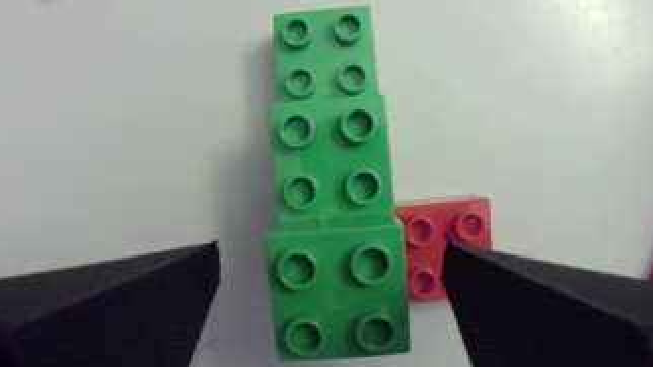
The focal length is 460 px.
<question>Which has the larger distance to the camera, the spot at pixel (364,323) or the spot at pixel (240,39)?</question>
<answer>The spot at pixel (240,39).</answer>
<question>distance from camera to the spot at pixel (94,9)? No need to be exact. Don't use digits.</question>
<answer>One hundred sixty-one millimetres.</answer>
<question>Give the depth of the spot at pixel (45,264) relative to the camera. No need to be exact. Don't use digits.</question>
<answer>One hundred sixty-seven millimetres.</answer>
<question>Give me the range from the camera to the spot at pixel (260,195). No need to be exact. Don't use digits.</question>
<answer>One hundred sixty millimetres.</answer>
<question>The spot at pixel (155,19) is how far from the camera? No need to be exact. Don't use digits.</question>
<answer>One hundred fifty-nine millimetres.</answer>
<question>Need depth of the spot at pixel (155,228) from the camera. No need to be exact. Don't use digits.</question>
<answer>One hundred sixty-three millimetres.</answer>
